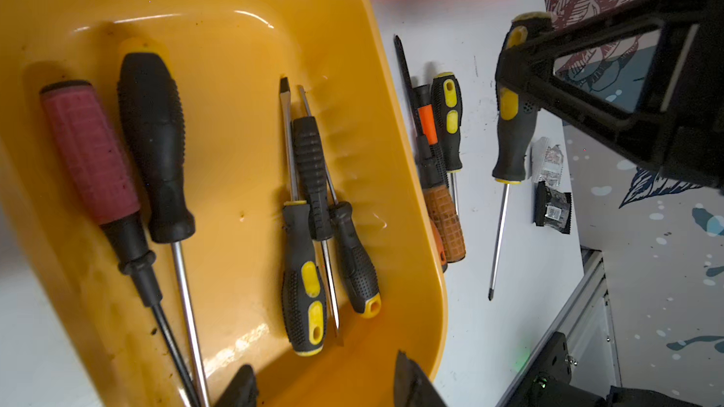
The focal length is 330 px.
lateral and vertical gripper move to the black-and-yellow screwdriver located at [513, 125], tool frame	right 9.1 centimeters, then up 4.2 centimeters
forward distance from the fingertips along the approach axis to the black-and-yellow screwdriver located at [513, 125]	9.3 centimeters
